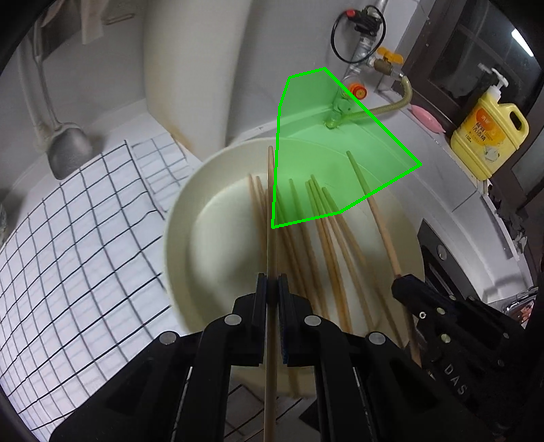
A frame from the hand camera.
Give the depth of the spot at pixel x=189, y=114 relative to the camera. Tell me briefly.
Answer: Estimated at 259mm.
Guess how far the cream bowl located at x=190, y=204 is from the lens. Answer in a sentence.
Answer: I'd estimate 210mm.
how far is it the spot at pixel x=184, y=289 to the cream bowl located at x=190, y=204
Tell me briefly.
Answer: roughly 90mm
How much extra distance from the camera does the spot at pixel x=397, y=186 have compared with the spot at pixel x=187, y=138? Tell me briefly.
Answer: 106mm behind.
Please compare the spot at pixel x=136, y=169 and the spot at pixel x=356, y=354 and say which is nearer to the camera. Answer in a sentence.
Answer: The spot at pixel x=356, y=354 is nearer.
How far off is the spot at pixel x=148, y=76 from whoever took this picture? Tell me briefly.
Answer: About 273mm from the camera.
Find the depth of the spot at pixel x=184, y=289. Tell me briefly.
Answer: 176mm or so.
